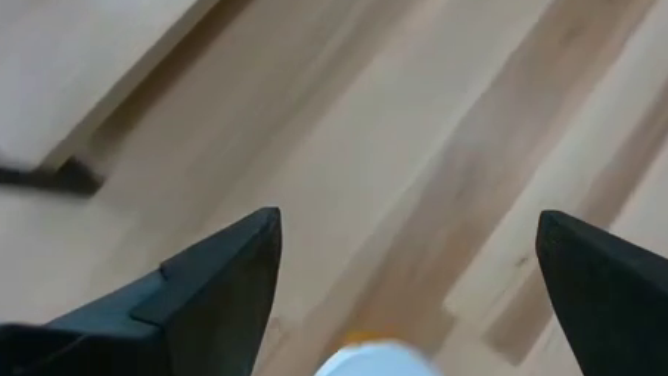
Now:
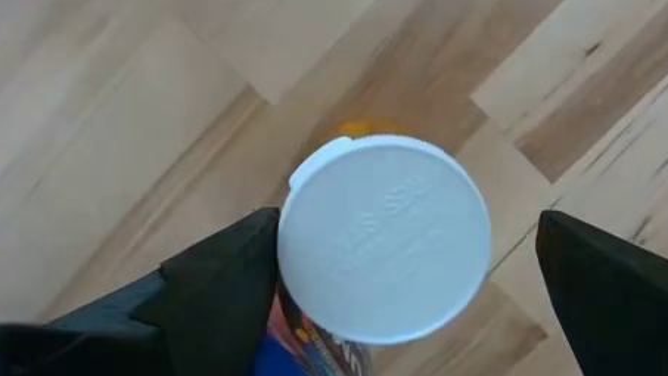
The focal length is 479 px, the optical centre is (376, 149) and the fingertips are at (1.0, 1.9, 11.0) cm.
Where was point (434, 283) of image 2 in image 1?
out of view
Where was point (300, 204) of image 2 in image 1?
out of view
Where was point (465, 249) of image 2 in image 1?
out of view
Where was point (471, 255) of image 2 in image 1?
out of view
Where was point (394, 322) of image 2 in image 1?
out of view
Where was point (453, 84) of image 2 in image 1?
[428, 295]
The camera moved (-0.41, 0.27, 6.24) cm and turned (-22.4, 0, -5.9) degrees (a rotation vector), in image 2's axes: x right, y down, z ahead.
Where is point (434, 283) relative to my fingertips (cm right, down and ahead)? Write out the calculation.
In image 1: out of view, so can't triangulate
Depth ≈ 9.5 cm
Right of the camera = (x - centre x) · depth / focal length = (434 - 376) · 9.5 / 479 = 1.2 cm
Down from the camera = (y - centre y) · depth / focal length = (283 - 149) · 9.5 / 479 = 2.7 cm
Offset = (right, down, depth) - fingertips = (1.2, 2.7, 9.5) - (1.0, 1.9, 11.0) = (0.2, 0.8, -1.5) cm
Is that point where the fingertips would close? yes
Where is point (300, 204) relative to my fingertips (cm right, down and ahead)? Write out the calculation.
In image 1: out of view, so can't triangulate
Depth ≈ 9.2 cm
Right of the camera = (x - centre x) · depth / focal length = (300 - 376) · 9.2 / 479 = -1.5 cm
Down from the camera = (y - centre y) · depth / focal length = (204 - 149) · 9.2 / 479 = 1.1 cm
Offset = (right, down, depth) - fingertips = (-1.5, 1.1, 9.2) - (1.0, 1.9, 11.0) = (-2.5, -0.8, -1.8) cm
Is that point where the fingertips would close? maybe
